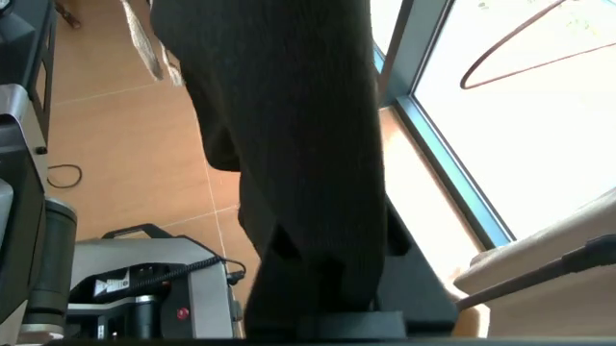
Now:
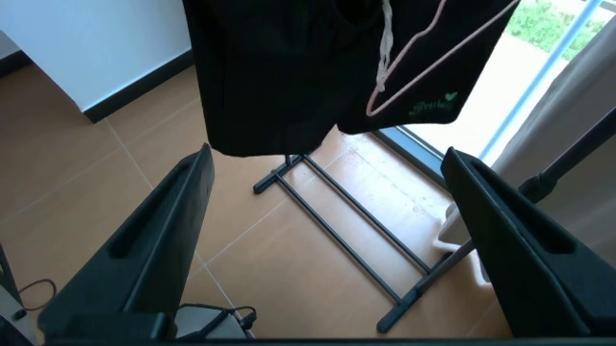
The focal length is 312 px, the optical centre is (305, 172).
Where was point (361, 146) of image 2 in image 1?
[407, 160]
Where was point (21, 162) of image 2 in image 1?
[95, 59]
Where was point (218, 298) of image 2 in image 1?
[217, 245]
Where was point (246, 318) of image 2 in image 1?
[235, 273]
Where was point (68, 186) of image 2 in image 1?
[125, 94]
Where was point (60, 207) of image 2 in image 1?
[111, 109]
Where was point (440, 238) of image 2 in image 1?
[453, 280]
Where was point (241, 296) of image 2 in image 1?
[236, 253]
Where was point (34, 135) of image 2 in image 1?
[114, 39]
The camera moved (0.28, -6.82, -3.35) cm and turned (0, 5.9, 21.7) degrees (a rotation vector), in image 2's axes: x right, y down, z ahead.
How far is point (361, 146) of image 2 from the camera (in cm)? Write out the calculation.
In image 1: (407, 160)
Lens distortion: small
With the camera's turn undone = (407, 160) rotated by (0, -5.9, -21.7) degrees = (362, 130)
Parallax in y = 130 - 146 = -16 px
Pixels from centre = 130 - 172 = -42 px
Depth = (focal length * move down - pixels from centre * move ahead) / parallax = (312 * (-6.82) - (-42) * (-3.35)) / (-16) = (-2127.84 - 140.7) / (-16) = -2268.54 / (-16) = 141.8 cm
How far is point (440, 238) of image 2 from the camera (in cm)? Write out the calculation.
In image 1: (453, 280)
Lens distortion: small
With the camera's turn undone = (453, 280) rotated by (0, -5.9, -21.7) degrees = (444, 221)
Parallax in y = 221 - 238 = -17 px
Pixels from centre = 221 - 172 = 49 px
Depth = (focal length * move down - pixels from centre * move ahead) / parallax = (312 * (-6.82) - 49 * (-3.35)) / (-17) = (-2127.84 - (-164.15)) / (-17) = -1963.69 / (-17) = 115.5 cm
